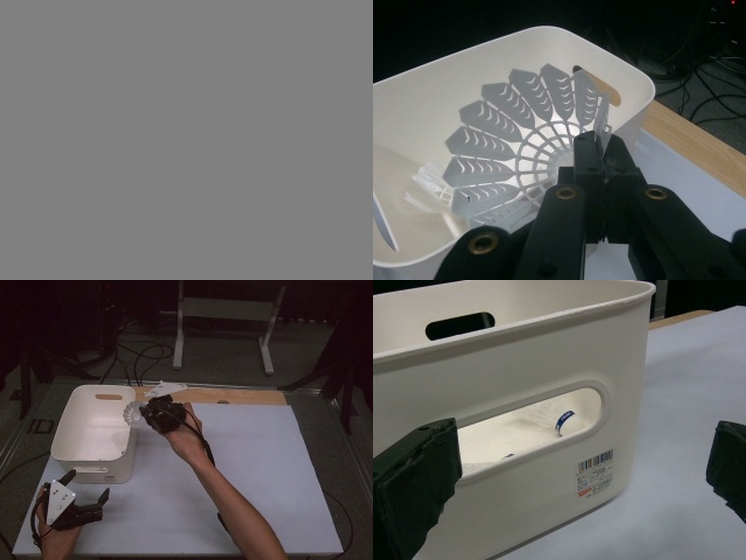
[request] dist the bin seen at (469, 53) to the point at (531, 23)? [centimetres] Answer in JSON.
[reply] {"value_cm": 112.9}
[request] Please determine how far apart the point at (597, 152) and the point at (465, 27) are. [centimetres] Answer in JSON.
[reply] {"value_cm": 118.7}
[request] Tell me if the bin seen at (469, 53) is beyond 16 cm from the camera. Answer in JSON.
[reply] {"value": true}
